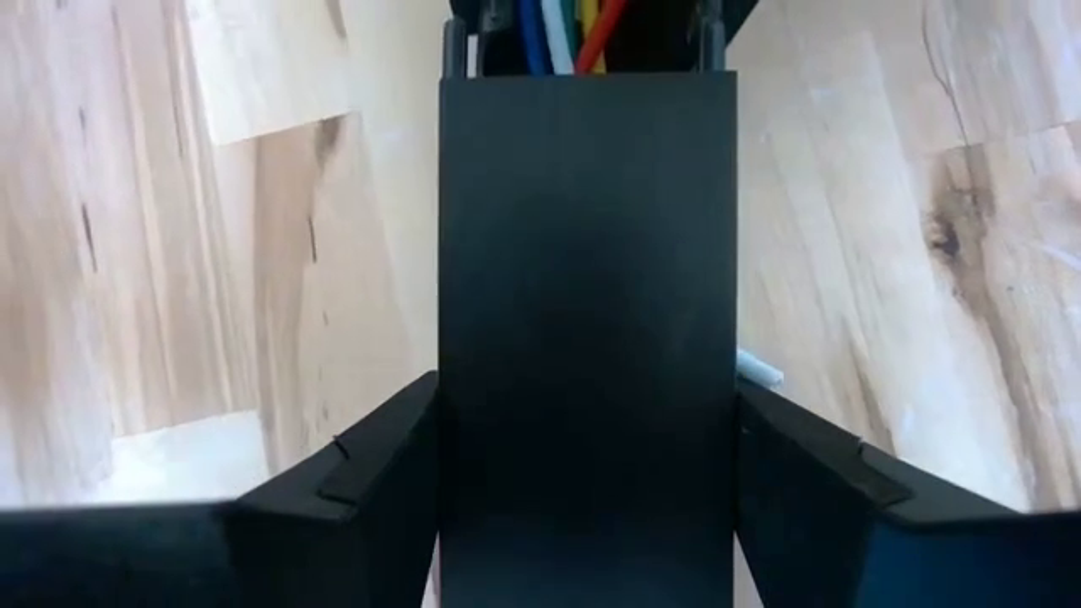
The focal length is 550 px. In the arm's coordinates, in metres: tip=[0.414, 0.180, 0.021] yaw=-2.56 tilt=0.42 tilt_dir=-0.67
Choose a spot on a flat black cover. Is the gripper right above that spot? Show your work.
Flat black cover: pixel (586, 321)
Going straight down, the gripper lands at: (591, 393)
Error right in the image ≈ 0.000 m
Error up in the image ≈ 0.014 m
Image right, in the arm's axes = (cos(yaw), sin(yaw)) = (cos(-2.56), sin(-2.56)) = (-0.836, -0.549)
Image up, in the arm's axes = (-sin(yaw), cos(yaw)) = (0.549, -0.836)
Move = error right × image right + error up × image up = 0.000 × (-0.836, -0.549) + 0.014 × (0.549, -0.836) = (0.008, -0.012) m
Target = tip + move = (0.414, 0.180) + (0.008, -0.012) = (0.422, 0.168) m
Length of the move = √(0.008² + (-0.012)²) = 0.014 m
Lined up (within 0.02 m)? 0.014 < 0.02, so yes
